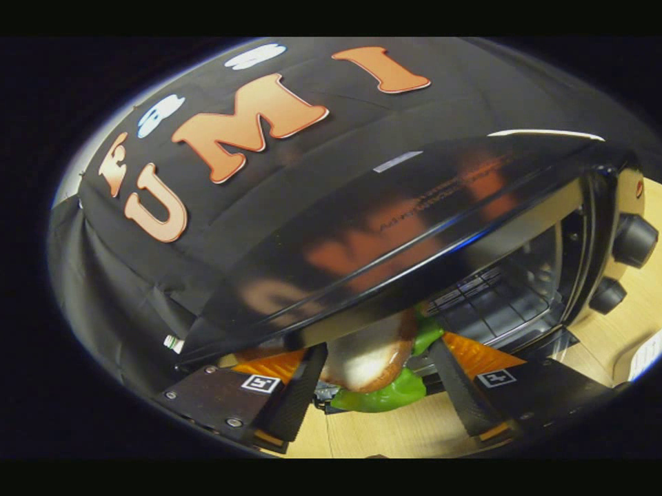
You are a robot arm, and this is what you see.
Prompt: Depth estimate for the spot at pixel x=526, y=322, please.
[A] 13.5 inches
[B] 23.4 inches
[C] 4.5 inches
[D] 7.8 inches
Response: C

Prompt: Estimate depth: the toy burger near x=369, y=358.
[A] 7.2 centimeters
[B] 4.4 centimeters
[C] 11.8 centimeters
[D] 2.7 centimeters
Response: C

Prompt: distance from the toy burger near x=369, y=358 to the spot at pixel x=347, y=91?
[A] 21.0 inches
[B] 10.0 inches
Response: A

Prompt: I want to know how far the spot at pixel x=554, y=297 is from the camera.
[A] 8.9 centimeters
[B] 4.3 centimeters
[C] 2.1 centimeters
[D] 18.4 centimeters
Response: A

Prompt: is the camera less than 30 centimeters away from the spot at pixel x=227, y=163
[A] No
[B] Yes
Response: A

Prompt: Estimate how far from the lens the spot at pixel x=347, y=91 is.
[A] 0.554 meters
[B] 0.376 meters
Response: B

